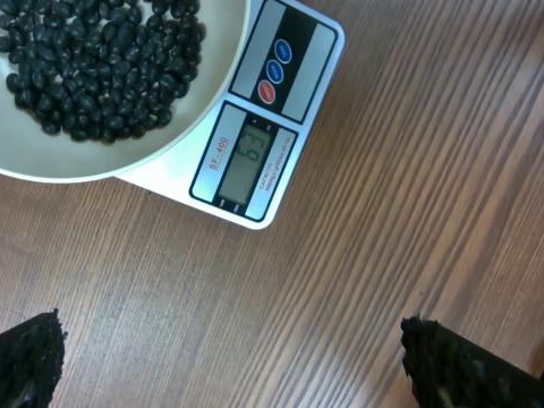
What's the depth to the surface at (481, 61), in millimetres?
285 mm
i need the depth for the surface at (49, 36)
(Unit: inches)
7.9 in
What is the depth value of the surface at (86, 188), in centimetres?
25.5 cm
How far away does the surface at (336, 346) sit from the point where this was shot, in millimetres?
294 mm
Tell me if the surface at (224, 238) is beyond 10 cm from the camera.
yes
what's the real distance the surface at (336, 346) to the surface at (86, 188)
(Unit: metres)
0.225 m
